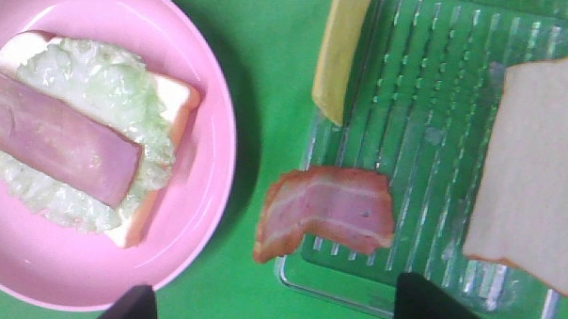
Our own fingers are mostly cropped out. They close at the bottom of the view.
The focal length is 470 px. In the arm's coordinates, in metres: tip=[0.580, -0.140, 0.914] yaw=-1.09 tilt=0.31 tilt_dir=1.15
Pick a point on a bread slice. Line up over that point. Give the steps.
Bread slice: pixel (518, 221)
Spot straight below the gripper: (310, 217)
Gap right in the picture ≈ 0.099 m
Gap up in the picture ≈ 0.006 m
Picture right, in the arm's axes = (cos(yaw), sin(yaw)) = (cos(-1.09), sin(-1.09)) = (0.462, -0.887)
Picture up, in the arm's axes = (-sin(yaw), cos(yaw)) = (0.887, 0.462)
Move = gap right × picture right + gap up × picture up = 0.099 × (0.462, -0.887) + 0.006 × (0.887, 0.462) = (0.051, -0.085) m
Goal = tip + move = (0.580, -0.140) + (0.051, -0.085) = (0.631, -0.225) m
Length of the move = √(0.051² + (-0.085)²) = 0.099 m
Lined up before moving (within 0.02 m)? 0.099 ≥ 0.02, so no
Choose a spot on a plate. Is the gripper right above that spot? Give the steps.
Plate: pixel (53, 266)
Spot straight below the gripper: (310, 217)
Gap right in the picture ≈ -0.170 m
Gap up in the picture ≈ -0.044 m
Picture right, in the arm's axes = (cos(yaw), sin(yaw)) = (cos(-1.09), sin(-1.09)) = (0.462, -0.887)
Picture up, in the arm's axes = (-sin(yaw), cos(yaw)) = (0.887, 0.462)
Move = gap right × picture right + gap up × picture up = -0.170 × (0.462, -0.887) + (-0.044) × (0.887, 0.462) = (-0.118, 0.130) m
Goal = tip + move = (0.580, -0.140) + (-0.118, 0.130) = (0.462, -0.010) m
Length of the move = √((-0.118)² + 0.130²) = 0.176 m
Lined up (within 0.02 m)? 0.176 ≥ 0.02, so no
